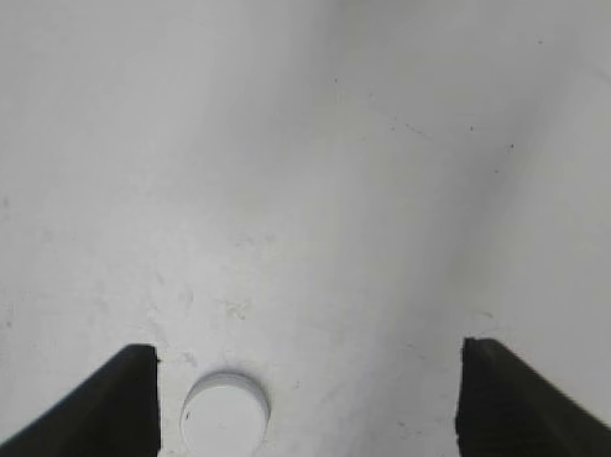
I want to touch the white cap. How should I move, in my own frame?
1.4 inches left / 3.9 inches down / 4.7 inches forward

